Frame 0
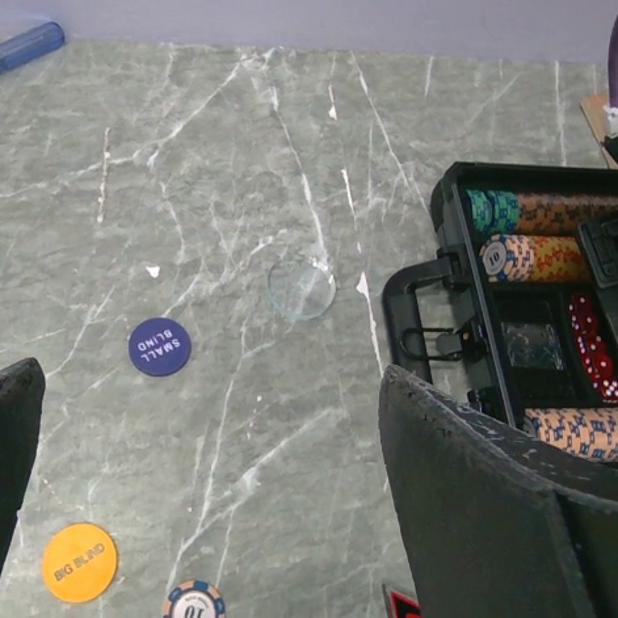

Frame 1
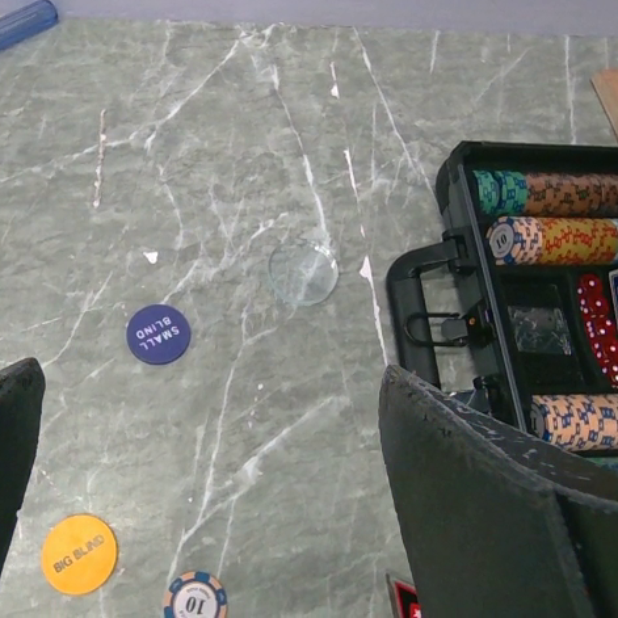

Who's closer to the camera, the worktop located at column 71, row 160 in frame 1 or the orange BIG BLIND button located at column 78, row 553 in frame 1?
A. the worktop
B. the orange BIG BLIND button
B.
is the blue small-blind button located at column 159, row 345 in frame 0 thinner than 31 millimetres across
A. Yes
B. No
B.
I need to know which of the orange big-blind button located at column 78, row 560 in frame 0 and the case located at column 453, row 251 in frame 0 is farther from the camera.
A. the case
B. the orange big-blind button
A.
